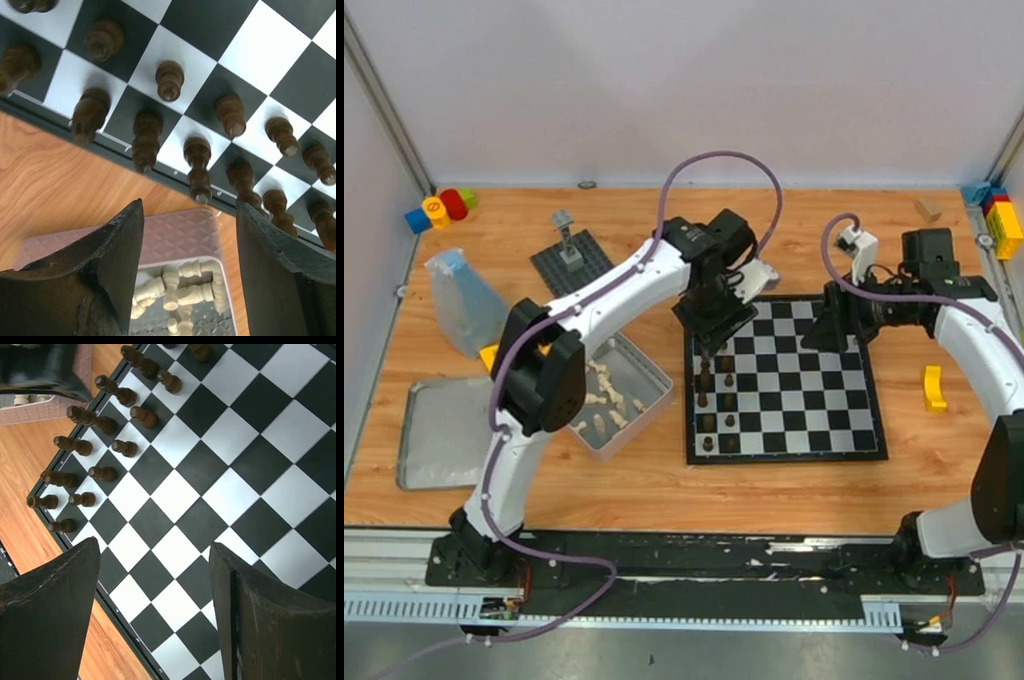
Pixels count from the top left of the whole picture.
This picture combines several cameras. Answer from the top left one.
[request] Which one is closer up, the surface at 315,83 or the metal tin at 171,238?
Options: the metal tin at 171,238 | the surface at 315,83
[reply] the surface at 315,83
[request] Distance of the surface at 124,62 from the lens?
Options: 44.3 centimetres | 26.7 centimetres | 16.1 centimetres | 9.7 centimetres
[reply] 16.1 centimetres
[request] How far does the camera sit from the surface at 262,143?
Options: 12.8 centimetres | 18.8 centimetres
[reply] 18.8 centimetres
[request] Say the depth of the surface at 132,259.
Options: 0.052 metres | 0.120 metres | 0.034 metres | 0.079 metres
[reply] 0.120 metres
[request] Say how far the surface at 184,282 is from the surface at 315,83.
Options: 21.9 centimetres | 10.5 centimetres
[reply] 21.9 centimetres
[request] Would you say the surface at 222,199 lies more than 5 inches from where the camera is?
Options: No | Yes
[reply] Yes
